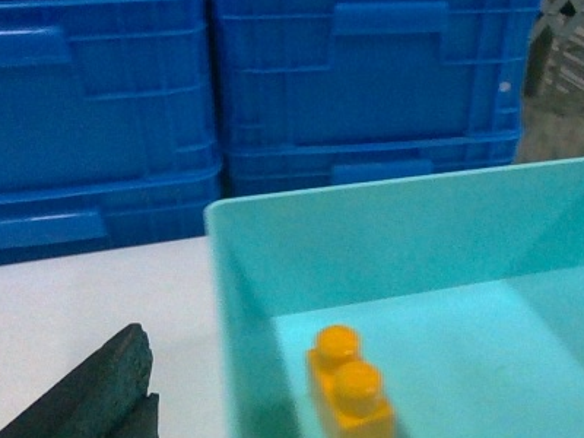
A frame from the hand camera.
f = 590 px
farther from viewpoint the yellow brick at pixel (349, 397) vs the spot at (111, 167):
spot at (111, 167)
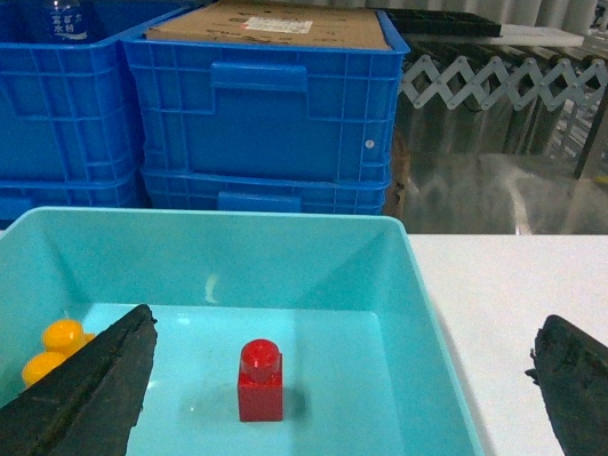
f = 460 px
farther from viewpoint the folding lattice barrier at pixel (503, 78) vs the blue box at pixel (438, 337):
folding lattice barrier
